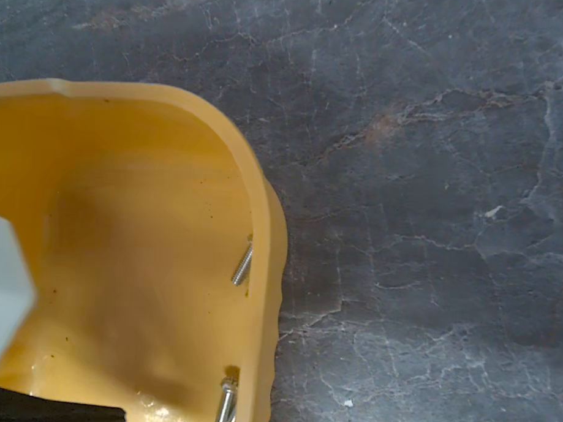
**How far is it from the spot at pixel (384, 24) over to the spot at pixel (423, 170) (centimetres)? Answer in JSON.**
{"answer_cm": 6.5}

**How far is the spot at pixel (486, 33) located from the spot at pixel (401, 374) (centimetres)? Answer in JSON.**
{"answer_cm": 13.8}

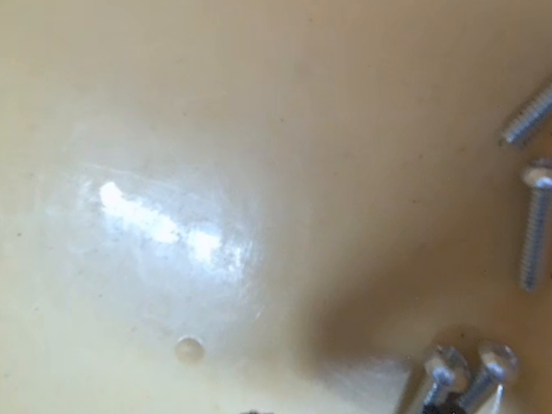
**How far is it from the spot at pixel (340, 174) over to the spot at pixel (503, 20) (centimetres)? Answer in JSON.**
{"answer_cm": 4.0}

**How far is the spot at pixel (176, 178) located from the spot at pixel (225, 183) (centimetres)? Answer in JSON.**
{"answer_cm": 1.0}

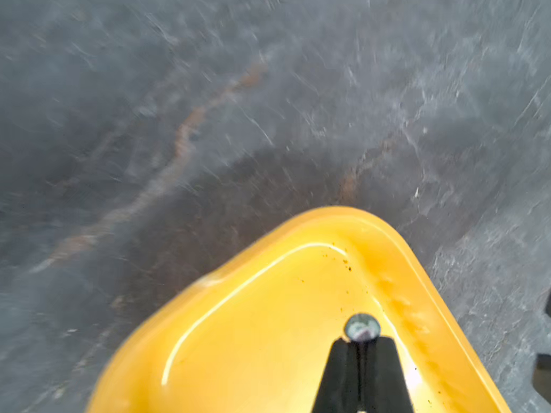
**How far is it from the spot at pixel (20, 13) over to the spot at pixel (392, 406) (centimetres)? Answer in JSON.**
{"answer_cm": 28.8}

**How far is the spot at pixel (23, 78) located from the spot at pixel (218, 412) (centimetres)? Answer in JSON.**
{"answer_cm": 21.8}

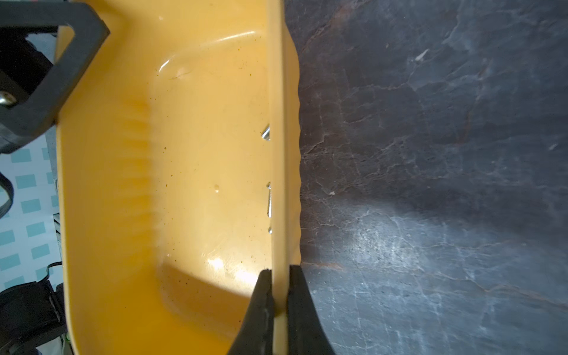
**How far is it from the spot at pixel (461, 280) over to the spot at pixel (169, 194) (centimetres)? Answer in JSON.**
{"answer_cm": 23.4}

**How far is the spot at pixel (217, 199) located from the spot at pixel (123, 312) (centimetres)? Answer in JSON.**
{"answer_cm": 12.4}

